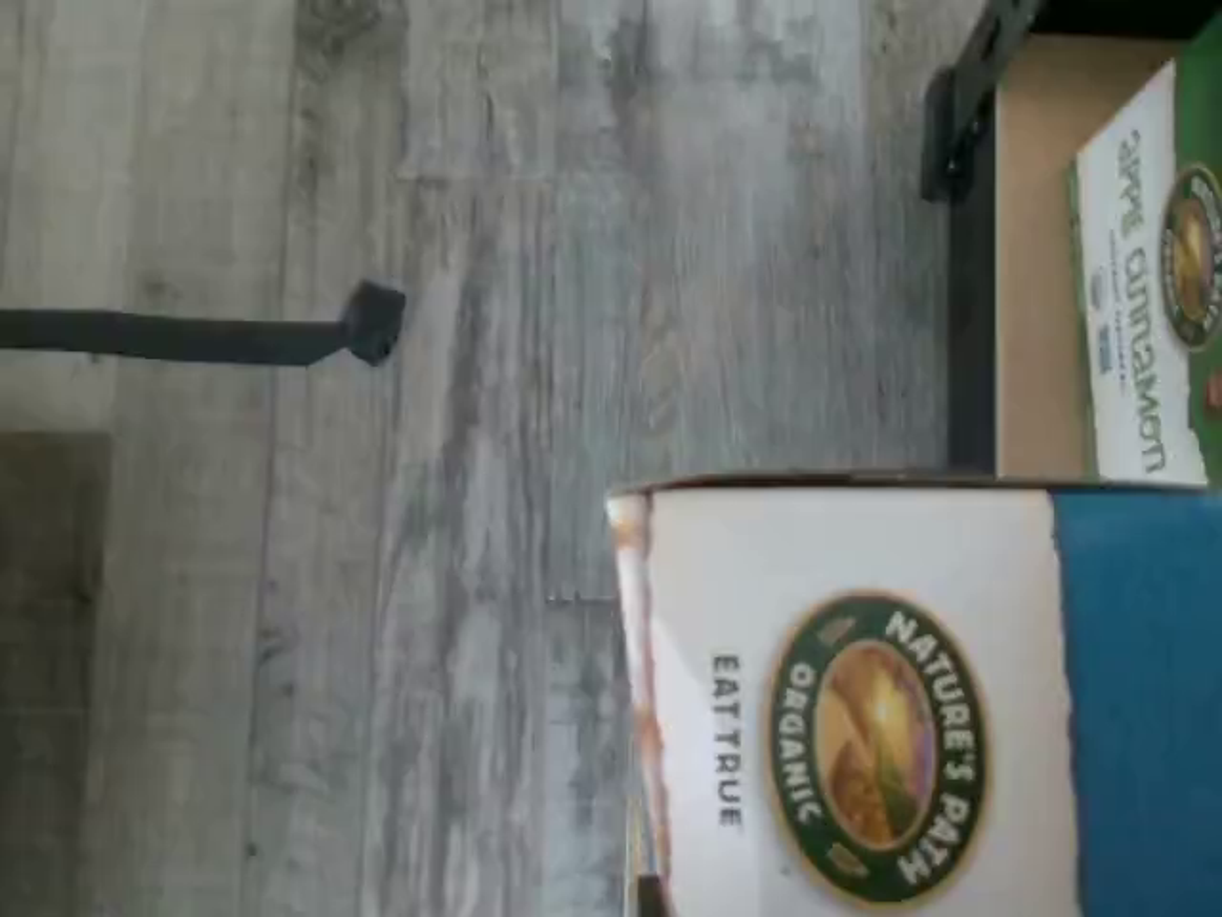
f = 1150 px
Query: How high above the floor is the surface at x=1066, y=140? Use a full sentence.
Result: Relative to the floor, the height of the surface at x=1066, y=140 is 8.0 centimeters.
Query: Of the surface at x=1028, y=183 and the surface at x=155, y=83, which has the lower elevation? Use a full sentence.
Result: The one that's lower is the surface at x=155, y=83.
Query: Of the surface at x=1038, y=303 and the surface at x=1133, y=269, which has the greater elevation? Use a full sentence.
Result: The one that's higher is the surface at x=1133, y=269.
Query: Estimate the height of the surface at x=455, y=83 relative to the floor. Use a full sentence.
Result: Relative to the floor, the height of the surface at x=455, y=83 is 0.0 centimeters.
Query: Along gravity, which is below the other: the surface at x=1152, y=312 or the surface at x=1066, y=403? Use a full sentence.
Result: The one that's lower is the surface at x=1066, y=403.
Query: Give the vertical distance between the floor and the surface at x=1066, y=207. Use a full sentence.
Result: The surface at x=1066, y=207 is 8.0 centimeters above the floor.
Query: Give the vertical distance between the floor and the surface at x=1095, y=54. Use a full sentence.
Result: Relative to the floor, the height of the surface at x=1095, y=54 is 8.1 centimeters.
